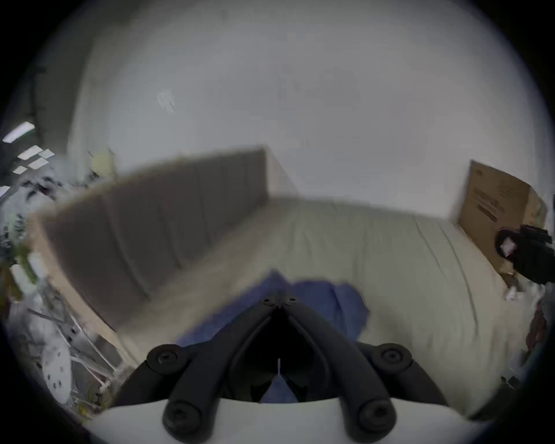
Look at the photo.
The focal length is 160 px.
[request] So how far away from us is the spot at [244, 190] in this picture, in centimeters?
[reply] Depth: 84.7 cm.
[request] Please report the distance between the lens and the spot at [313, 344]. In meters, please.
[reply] About 0.056 m.
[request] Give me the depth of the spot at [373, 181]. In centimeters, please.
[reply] Roughly 92.6 cm.
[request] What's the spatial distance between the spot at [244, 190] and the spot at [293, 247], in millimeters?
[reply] Looks like 429 mm.
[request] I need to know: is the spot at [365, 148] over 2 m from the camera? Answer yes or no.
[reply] no
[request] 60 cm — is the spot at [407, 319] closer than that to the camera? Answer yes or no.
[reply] yes
